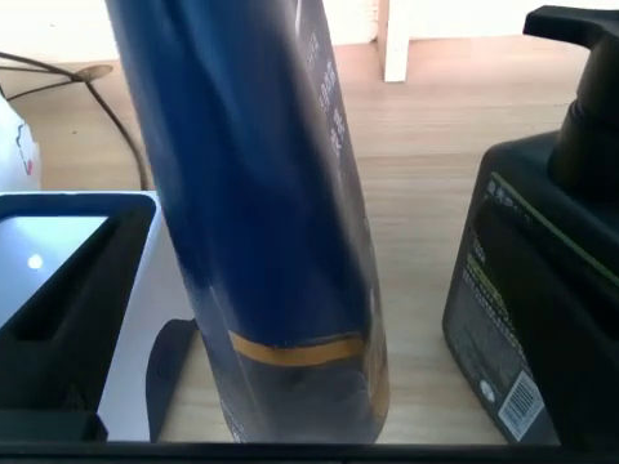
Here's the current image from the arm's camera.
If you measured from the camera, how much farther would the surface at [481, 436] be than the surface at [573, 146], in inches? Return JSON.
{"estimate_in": 3}

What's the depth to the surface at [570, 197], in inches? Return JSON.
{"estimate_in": 4}

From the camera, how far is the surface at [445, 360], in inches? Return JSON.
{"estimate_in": 8}

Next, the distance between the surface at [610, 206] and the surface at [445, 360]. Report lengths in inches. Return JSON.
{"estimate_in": 5}

